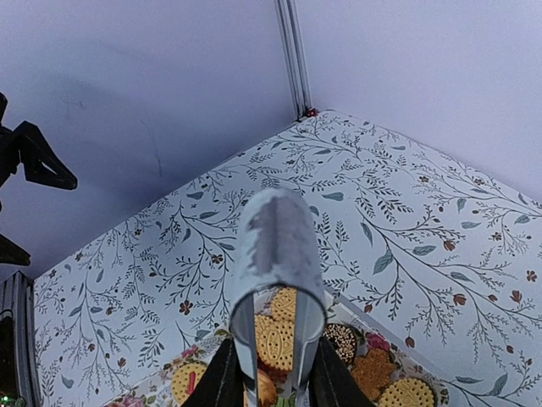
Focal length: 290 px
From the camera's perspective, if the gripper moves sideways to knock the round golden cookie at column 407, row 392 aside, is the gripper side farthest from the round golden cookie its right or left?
left
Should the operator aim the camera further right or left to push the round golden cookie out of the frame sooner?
left
